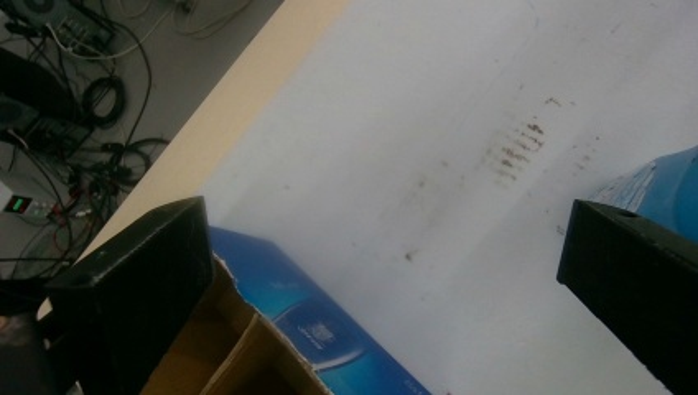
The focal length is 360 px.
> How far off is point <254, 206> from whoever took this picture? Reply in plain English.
Seen from the camera, point <254, 206> lies at a depth of 405mm.
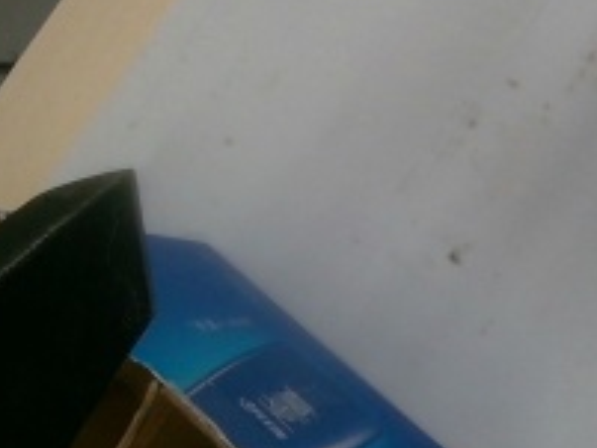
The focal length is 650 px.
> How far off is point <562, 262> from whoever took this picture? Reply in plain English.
Seen from the camera, point <562, 262> lies at a depth of 326mm.
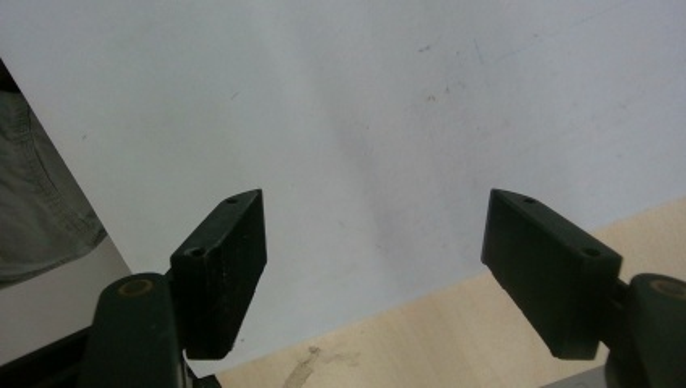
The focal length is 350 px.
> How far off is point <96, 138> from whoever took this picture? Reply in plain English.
Seen from the camera, point <96, 138> lies at a depth of 208mm.
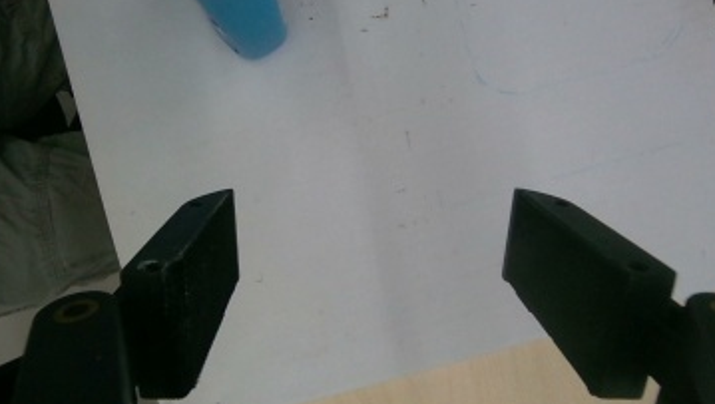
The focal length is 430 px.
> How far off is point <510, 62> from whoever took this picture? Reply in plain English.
Seen from the camera, point <510, 62> lies at a depth of 341mm.
